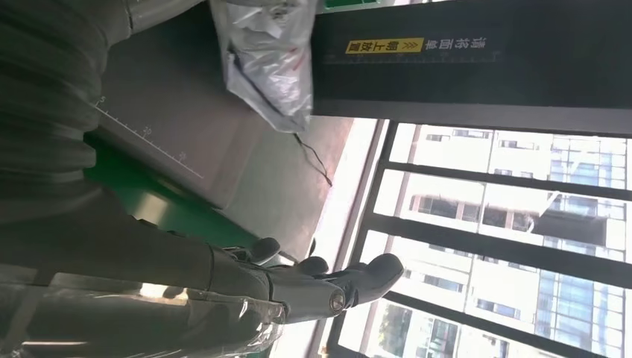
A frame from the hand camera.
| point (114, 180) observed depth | 13.0 in |
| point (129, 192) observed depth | 13.7 in |
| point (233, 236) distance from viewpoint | 19.8 in |
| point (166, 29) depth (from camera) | 11.9 in |
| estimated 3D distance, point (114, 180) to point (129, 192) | 0.9 in |
